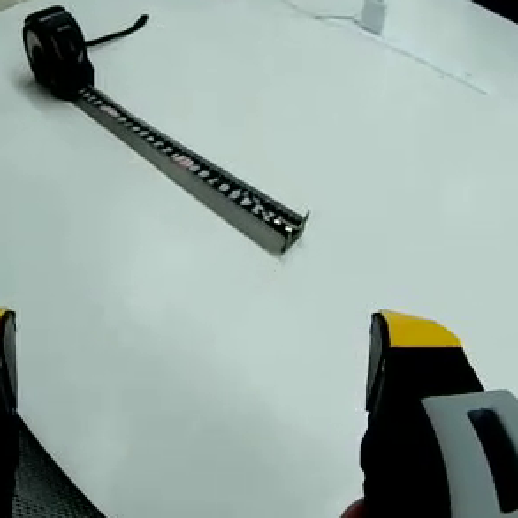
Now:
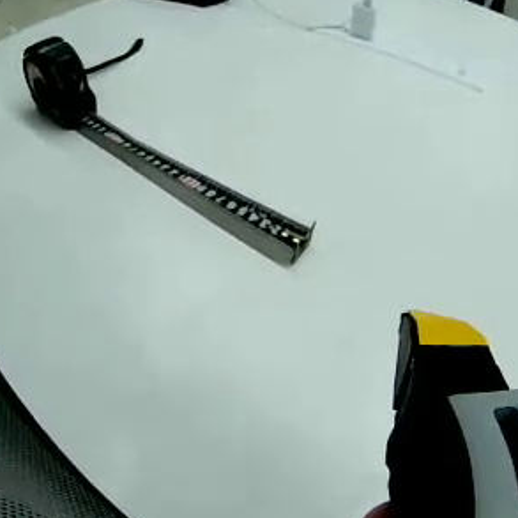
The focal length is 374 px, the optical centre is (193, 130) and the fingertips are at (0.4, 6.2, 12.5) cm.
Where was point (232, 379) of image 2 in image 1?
[211, 368]
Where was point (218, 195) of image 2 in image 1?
[211, 176]
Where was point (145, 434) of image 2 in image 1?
[121, 420]
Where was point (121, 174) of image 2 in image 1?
[115, 149]
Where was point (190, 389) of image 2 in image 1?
[168, 377]
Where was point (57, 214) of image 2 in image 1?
[46, 187]
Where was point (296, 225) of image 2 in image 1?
[289, 213]
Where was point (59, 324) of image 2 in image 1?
[41, 301]
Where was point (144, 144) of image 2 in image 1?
[139, 119]
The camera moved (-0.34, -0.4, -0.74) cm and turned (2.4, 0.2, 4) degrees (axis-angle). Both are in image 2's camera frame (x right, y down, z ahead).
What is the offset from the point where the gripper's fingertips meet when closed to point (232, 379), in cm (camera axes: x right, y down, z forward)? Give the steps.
In image 1: (211, 368)
Lens distortion: too large to triangulate
Depth by eye ≈ 17.4 cm
Right of the camera ≈ 2.2 cm
Down from the camera ≈ 13.9 cm
Offset = (right, down, depth) - fingertips = (2.2, 13.9, 17.4) - (0.4, 6.2, 12.5) = (1.8, 7.7, 4.9) cm
Between the fingers? no
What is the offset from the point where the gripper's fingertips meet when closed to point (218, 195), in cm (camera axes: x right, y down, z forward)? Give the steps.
In image 1: (211, 176)
Lens distortion: small
With the camera's turn undone = (211, 176) rotated by (-2.4, -0.2, -4) degrees = (214, 191)
Disparity in x = 214 - 218 = -4 px, too small to triangulate
Depth by eye ≈ 27.8 cm
Right of the camera = (x - centre x) · depth / focal length = (218 - 193) · 27.8 / 374 = 1.9 cm
Down from the camera = (y - centre y) · depth / focal length = (195 - 130) · 27.8 / 374 = 4.8 cm
Offset = (right, down, depth) - fingertips = (1.9, 4.8, 27.8) - (0.4, 6.2, 12.5) = (1.5, -1.4, 15.3) cm
Between the fingers? no
